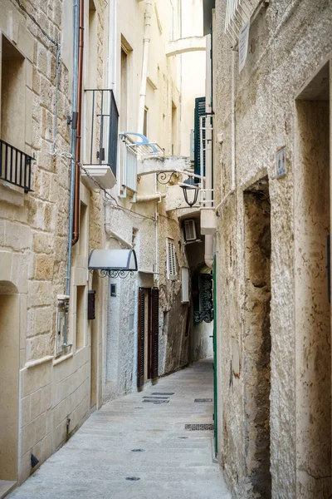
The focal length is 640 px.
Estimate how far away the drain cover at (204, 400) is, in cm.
1157.8
